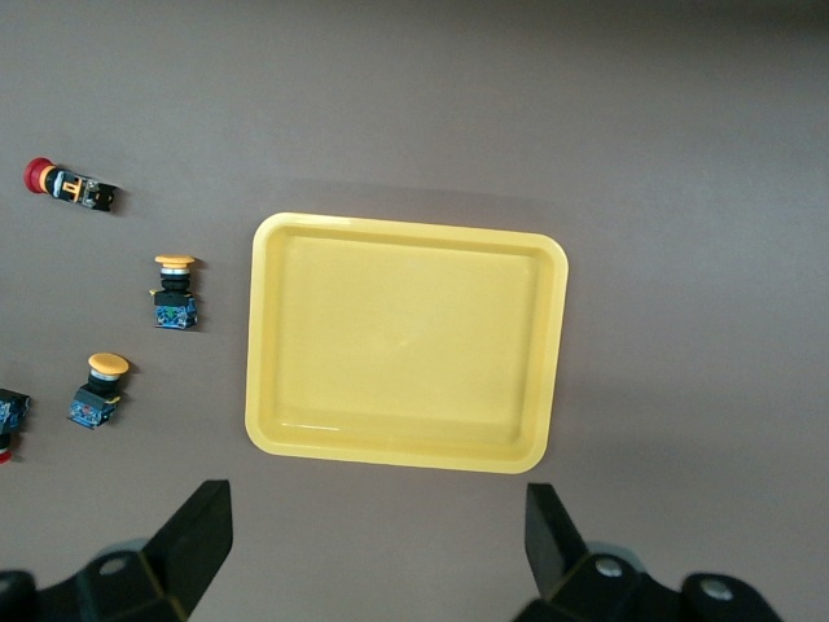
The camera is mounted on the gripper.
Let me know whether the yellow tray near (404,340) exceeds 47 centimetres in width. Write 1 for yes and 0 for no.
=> 0
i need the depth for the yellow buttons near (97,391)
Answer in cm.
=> 55 centimetres
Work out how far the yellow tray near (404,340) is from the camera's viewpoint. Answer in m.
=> 0.57 metres
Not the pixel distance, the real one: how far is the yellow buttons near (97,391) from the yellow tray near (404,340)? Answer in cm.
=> 34 centimetres
